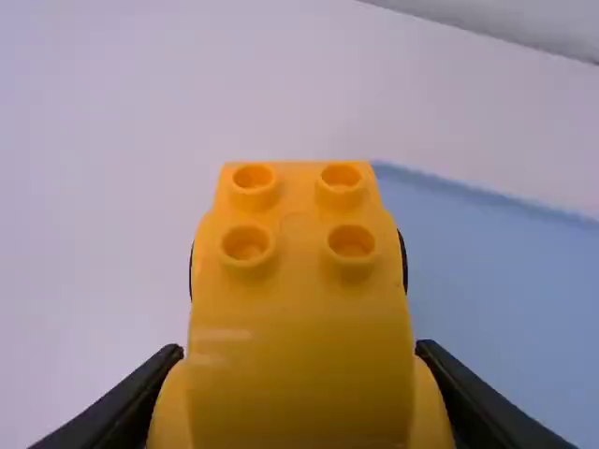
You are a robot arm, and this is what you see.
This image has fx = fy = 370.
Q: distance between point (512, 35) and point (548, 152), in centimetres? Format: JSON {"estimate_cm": 12.6}
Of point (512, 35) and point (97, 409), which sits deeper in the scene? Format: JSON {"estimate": "point (512, 35)"}
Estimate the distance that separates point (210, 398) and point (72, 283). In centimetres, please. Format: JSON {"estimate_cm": 18.7}
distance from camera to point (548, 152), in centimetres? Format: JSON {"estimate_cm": 28.3}
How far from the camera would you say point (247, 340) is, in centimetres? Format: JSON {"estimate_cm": 6.4}
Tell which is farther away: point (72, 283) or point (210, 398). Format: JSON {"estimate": "point (72, 283)"}
